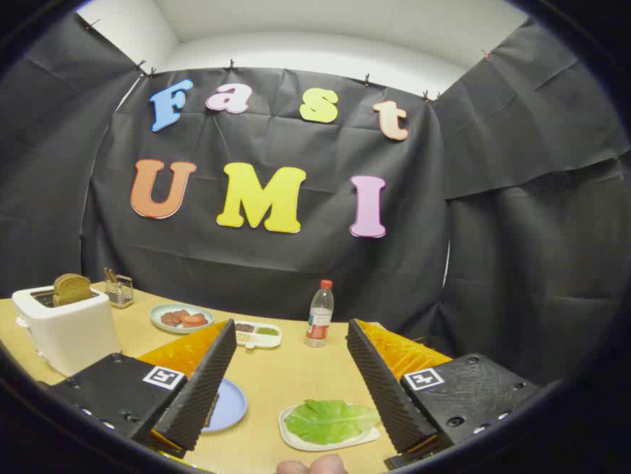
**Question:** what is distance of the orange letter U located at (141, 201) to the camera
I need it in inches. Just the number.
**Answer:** 34.3

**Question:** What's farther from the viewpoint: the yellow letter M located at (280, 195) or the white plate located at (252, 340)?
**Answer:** yellow letter M

